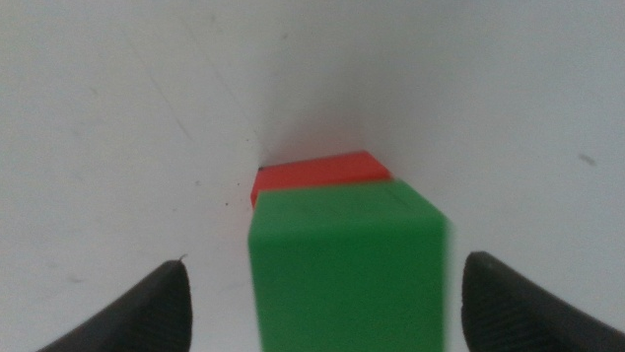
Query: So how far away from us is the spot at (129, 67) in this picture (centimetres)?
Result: About 19.2 cm
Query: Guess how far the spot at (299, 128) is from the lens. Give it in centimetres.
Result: About 20.2 cm
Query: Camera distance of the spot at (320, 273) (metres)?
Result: About 0.122 m
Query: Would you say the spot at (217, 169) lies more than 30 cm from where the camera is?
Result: No
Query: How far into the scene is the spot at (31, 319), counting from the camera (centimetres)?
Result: About 21.5 cm
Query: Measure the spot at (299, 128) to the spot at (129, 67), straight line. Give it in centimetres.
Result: About 7.7 cm
